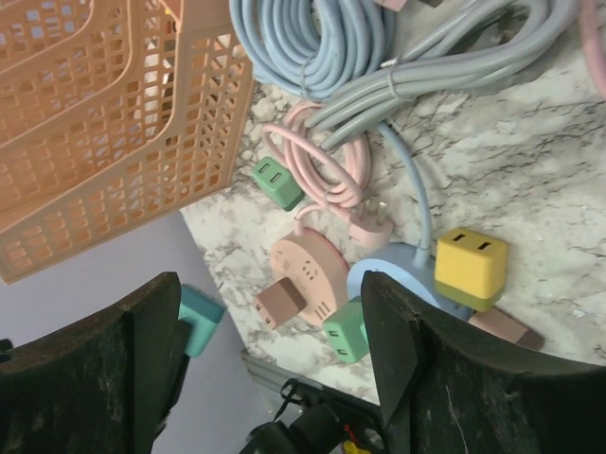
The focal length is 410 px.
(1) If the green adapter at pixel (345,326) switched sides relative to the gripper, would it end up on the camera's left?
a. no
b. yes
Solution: b
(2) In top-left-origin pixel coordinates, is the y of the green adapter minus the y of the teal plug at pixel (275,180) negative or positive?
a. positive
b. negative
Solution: a
